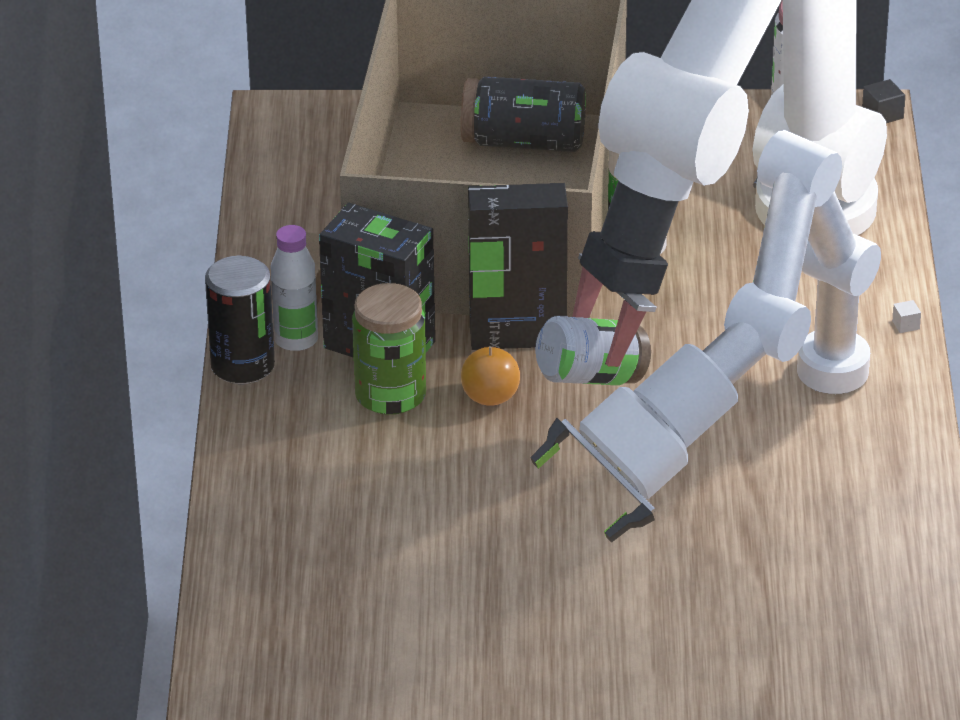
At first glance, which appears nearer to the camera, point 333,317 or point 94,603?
point 333,317

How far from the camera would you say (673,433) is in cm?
343.8

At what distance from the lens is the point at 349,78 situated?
182.17 inches

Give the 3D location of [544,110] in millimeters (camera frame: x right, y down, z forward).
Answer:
(71, -274, 4070)

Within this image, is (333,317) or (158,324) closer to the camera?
(333,317)

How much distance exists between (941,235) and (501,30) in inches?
55.91

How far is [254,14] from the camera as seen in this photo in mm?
4568

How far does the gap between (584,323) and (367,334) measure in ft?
0.740

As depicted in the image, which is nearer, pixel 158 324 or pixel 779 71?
pixel 779 71

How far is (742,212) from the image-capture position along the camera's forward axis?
403.5 centimetres

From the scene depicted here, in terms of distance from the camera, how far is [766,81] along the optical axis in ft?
15.173

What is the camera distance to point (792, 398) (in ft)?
12.423

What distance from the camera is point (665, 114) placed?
3.530 meters

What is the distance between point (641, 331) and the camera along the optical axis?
3679 mm

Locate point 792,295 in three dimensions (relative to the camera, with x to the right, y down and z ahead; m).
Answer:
(0.294, -0.061, 3.493)

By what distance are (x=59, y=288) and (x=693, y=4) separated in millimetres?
734

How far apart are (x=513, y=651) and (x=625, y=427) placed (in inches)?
9.53
